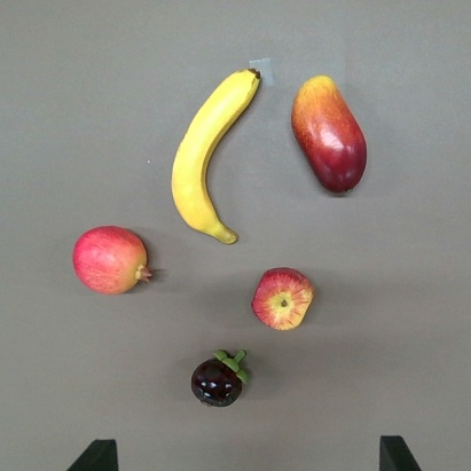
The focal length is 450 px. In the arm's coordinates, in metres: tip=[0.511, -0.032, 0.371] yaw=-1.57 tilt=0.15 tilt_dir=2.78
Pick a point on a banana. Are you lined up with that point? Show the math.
Banana: at (234, 94)
Going straight down, the gripper lands at: (287, 260)
Gap right in the image ≈ -0.052 m
Gap up in the image ≈ 0.184 m
Image right, in the arm's axes = (cos(yaw), sin(yaw)) = (cos(-1.57), sin(-1.57)) = (0.001, -1.000)
Image up, in the arm's axes = (-sin(yaw), cos(yaw)) = (1.000, 0.001)
Move = gap right * image right + gap up * image up = -0.052 * (0.001, -1.000) + 0.184 * (1.000, 0.001) = (0.184, 0.052) m
New position = tip + move = (0.511, -0.032) + (0.184, 0.052) = (0.695, 0.020) m
Distance to move = sqrt(0.184^2 + 0.052^2) = 0.191 m
Lined up (within 0.02 m)? 0.191 >= 0.02, so no
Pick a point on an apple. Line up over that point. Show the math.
Apple: at (282, 297)
Going straight down, the gripper lands at: (287, 260)
Gap right in the image ≈ -0.004 m
Gap up in the image ≈ -0.029 m
Image right, in the arm's axes = (cos(yaw), sin(yaw)) = (cos(-1.57), sin(-1.57)) = (0.001, -1.000)
Image up, in the arm's axes = (-sin(yaw), cos(yaw)) = (1.000, 0.001)
Move = gap right * image right + gap up * image up = -0.004 * (0.001, -1.000) + (-0.029) * (1.000, 0.001) = (-0.029, 0.004) m
New position = tip + move = (0.511, -0.032) + (-0.029, 0.004) = (0.482, -0.028) m
Distance to move = sqrt((-0.029)^2 + 0.004^2) = 0.029 m
Lined up before moving (within 0.02 m)? 0.029 >= 0.02, so no
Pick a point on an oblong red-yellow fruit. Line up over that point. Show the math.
Oblong red-yellow fruit: at (328, 134)
Going straight down, the gripper lands at: (287, 260)
Gap right in the image ≈ 0.045 m
Gap up in the image ≈ 0.139 m
Image right, in the arm's axes = (cos(yaw), sin(yaw)) = (cos(-1.57), sin(-1.57)) = (0.001, -1.000)
Image up, in the arm's axes = (-sin(yaw), cos(yaw)) = (1.000, 0.001)
Move = gap right * image right + gap up * image up = 0.045 * (0.001, -1.000) + 0.139 * (1.000, 0.001) = (0.139, -0.045) m
New position = tip + move = (0.511, -0.032) + (0.139, -0.045) = (0.650, -0.077) m
Distance to move = sqrt(0.139^2 + (-0.045)^2) = 0.146 m
Lined up before moving (within 0.02 m)? 0.146 >= 0.02, so no
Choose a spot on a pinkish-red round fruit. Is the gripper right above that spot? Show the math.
Pinkish-red round fruit: at (109, 252)
Going straight down, the gripper lands at: (287, 260)
Gap right in the image ≈ -0.188 m
Gap up in the image ≈ 0.023 m
Image right, in the arm's axes = (cos(yaw), sin(yaw)) = (cos(-1.57), sin(-1.57)) = (0.001, -1.000)
Image up, in the arm's axes = (-sin(yaw), cos(yaw)) = (1.000, 0.001)
Move = gap right * image right + gap up * image up = -0.188 * (0.001, -1.000) + 0.023 * (1.000, 0.001) = (0.023, 0.188) m
New position = tip + move = (0.511, -0.032) + (0.023, 0.188) = (0.534, 0.156) m
Distance to move = sqrt(0.023^2 + 0.188^2) = 0.189 m
Lined up (within 0.02 m)? 0.189 >= 0.02, so no
